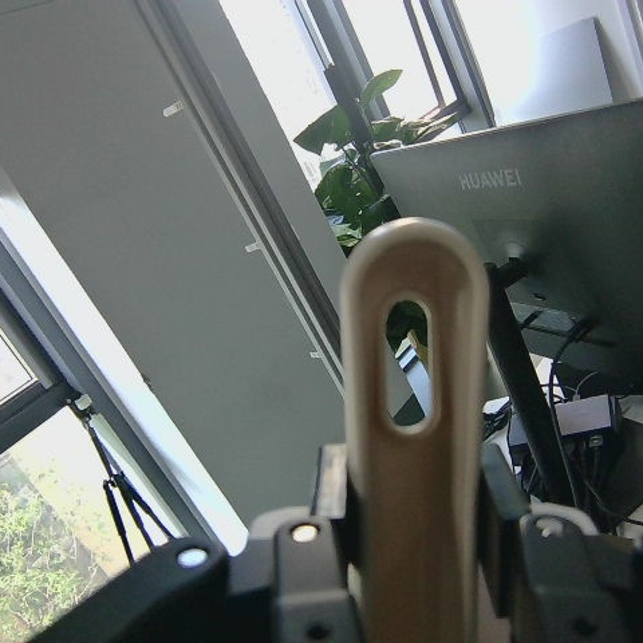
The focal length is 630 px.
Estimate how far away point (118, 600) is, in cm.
9.2
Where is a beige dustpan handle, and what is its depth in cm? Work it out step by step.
Position in the image: (414, 474)
Edge pixels: (346, 430), (480, 430)
Apparent span = 480 - 346 = 134 px
Physical span ≈ 2.9 cm
Depth = focal length * physical span / apparent span = 630 * 2.9 / 134 = 13.6 cm
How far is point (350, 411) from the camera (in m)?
0.14
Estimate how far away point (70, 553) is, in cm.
186.5
